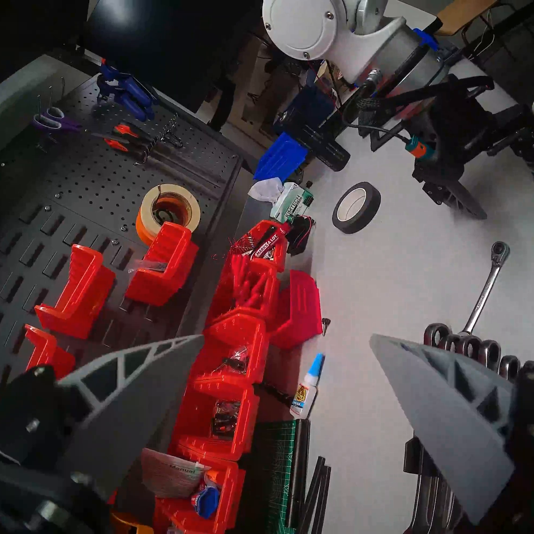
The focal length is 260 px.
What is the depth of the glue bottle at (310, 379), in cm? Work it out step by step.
Actual span ≈ 11.0 cm
Edges: (296, 418), (320, 353)
Span in pixels = √((320 − 296)² + (418 − 353)²) = 69 px
Distance from the camera = focal length × actual span / span in pixels = 260 × 11.0 / 69 = 41.4 cm
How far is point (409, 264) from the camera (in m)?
0.38
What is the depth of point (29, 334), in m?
0.28
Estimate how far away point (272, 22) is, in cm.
20.1
